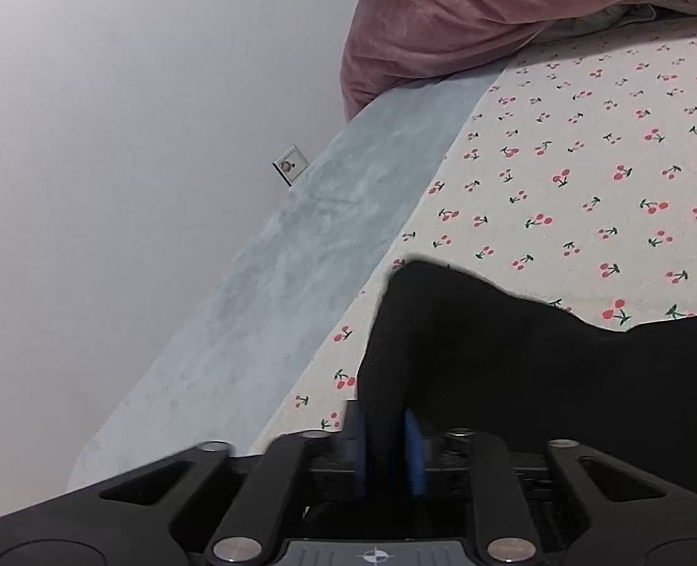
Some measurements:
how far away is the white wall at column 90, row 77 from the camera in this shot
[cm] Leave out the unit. 86
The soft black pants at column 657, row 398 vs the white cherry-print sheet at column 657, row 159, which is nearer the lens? soft black pants
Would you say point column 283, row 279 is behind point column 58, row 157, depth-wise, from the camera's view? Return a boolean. false
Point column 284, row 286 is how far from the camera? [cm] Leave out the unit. 41
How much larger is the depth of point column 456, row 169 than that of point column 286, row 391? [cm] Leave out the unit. 6
